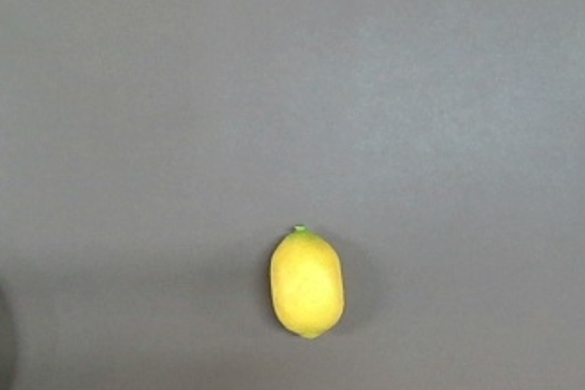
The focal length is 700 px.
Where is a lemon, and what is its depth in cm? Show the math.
Pixel: (307, 286)
Edges: (300, 225), (312, 336)
Size in pixels = √((312 - 300)² + (336 - 225)²) = 112 px
Physical size ≈ 9.1 cm
Depth = focal length × physical size / size in pixels = 700 × 9.1 / 112 = 56.9 cm
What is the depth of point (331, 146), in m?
0.59
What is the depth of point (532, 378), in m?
0.62
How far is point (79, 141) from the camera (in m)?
0.59
